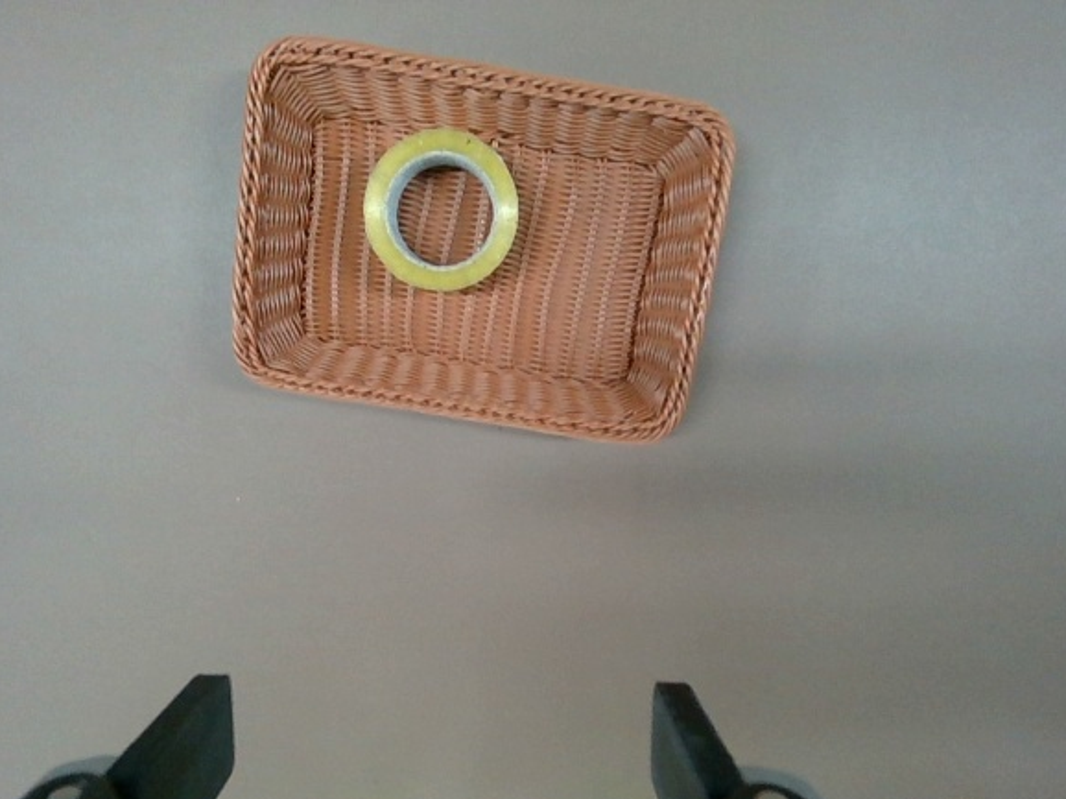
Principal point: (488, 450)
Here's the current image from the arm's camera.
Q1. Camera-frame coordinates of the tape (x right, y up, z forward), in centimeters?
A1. (-4.0, 21.3, 50.3)

